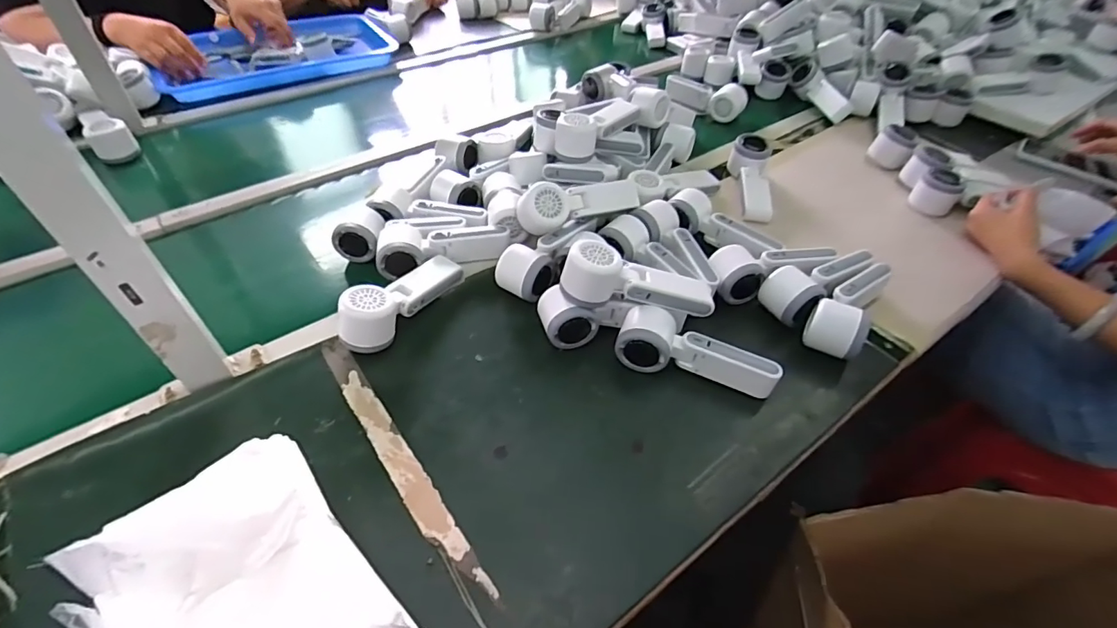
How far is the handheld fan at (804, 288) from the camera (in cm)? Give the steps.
Endpoints: (782, 323), (866, 250)
Real span ≈ 13.5 cm
Span in pixels = √((866 − 782)² + (323 − 250)²) = 111 px
Focal length ≈ 510 px
Distance from the camera = focal length × real span ÷ span in pixels = 510 × 13.5 ÷ 111 = 62.0 cm
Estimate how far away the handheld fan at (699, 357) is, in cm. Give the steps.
Endpoints: (620, 326), (768, 396)
Real span ≈ 17.6 cm
Span in pixels = √((768 − 620)² + (396 − 326)²) = 164 px
Distance from the camera = focal length × real span ÷ span in pixels = 510 × 17.6 ÷ 164 = 54.7 cm
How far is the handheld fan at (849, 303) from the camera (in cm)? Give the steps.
Endpoints: (875, 262), (839, 358)
Real span ≈ 12.0 cm
Span in pixels = √((875 − 839)² + (358 − 262)²) = 103 px
Distance from the camera = focal length × real span ÷ span in pixels = 510 × 12.0 ÷ 103 = 59.4 cm
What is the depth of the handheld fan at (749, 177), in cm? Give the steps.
Endpoints: (748, 133), (751, 221)
Real span ≈ 13.5 cm
Span in pixels = √((751 − 748)² + (221 − 133)²) = 88 px
Distance from the camera = focal length × real span ÷ span in pixels = 510 × 13.5 ÷ 88 = 78.2 cm
